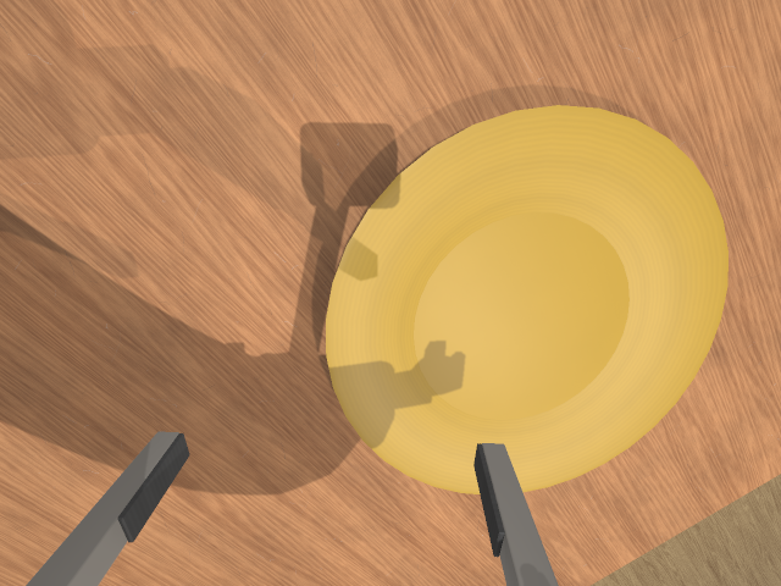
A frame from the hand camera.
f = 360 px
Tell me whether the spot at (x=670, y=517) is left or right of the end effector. Right.
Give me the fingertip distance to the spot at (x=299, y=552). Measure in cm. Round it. 20 cm.
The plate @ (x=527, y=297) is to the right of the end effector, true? Yes.
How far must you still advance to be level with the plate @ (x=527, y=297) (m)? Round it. 0.10 m.
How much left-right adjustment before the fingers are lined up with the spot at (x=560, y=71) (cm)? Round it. Right 10 cm.
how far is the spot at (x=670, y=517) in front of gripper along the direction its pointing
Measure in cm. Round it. 11 cm.
